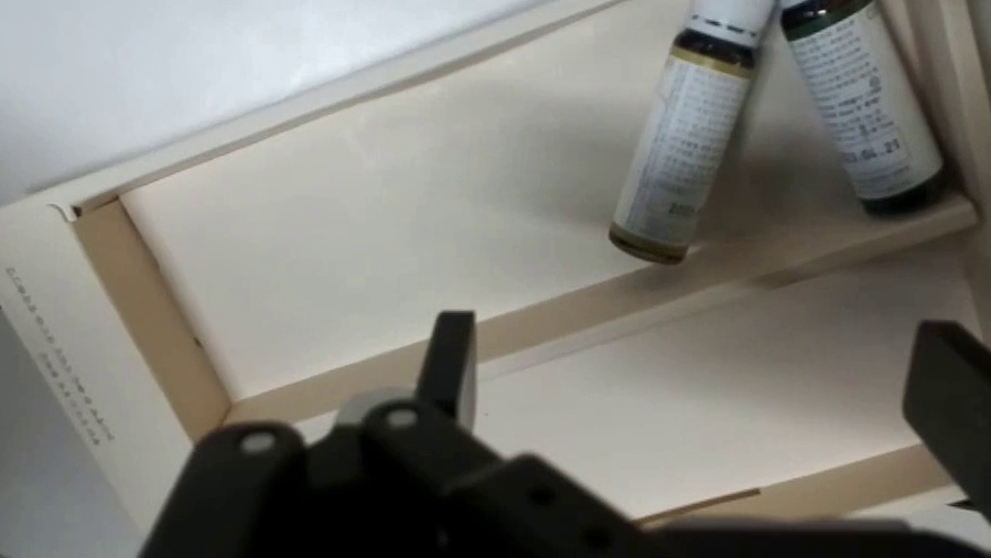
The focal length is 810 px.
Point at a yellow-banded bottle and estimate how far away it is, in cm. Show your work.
Position in the image: (683, 140)
Endpoints: (653, 102), (736, 133)
Apparent span = sqrt((736 - 653)^2 + (133 - 102)^2) = 89 px
Actual span: about 2.4 cm
Distance = focal length * actual span / apparent span = 810 * 2.4 / 89 = 21.8 cm
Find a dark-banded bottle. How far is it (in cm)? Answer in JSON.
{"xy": [866, 95], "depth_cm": 21.2}
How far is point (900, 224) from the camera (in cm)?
22.8
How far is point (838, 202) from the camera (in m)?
0.242
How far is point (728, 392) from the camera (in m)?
0.264
